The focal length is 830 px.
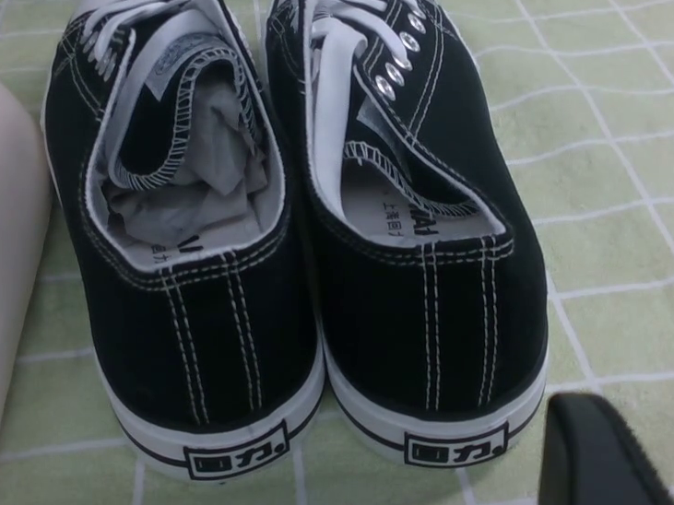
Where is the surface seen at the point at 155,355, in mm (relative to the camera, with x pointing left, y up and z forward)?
(48, -27, 222)

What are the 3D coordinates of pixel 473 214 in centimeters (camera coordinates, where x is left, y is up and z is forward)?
(-3.7, 1.0, 22.4)

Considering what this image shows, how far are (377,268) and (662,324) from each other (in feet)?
0.45

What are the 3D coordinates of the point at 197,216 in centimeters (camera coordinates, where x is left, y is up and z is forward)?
(4.2, 1.1, 25.3)

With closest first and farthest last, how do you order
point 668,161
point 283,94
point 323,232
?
point 323,232, point 283,94, point 668,161

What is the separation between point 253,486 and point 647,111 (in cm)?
25.7

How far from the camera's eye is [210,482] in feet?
0.85

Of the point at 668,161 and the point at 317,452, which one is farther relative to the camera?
the point at 668,161

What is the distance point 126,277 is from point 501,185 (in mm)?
104

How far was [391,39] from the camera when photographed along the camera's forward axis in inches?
10.61

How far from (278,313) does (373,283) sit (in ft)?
0.10

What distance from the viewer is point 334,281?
9.10 inches

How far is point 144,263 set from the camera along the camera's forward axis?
0.719 ft

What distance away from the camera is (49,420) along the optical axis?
28.8 cm

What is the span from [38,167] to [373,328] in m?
0.17

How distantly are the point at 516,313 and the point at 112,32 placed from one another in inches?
6.04

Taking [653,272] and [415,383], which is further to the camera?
[653,272]

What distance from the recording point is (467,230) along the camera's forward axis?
21.8 cm

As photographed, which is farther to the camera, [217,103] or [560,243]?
[560,243]

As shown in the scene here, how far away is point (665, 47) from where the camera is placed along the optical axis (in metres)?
0.43

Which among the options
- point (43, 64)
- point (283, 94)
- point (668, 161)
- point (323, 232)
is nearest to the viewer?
point (323, 232)

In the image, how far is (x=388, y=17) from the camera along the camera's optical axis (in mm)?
281

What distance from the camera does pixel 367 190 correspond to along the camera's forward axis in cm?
24.8
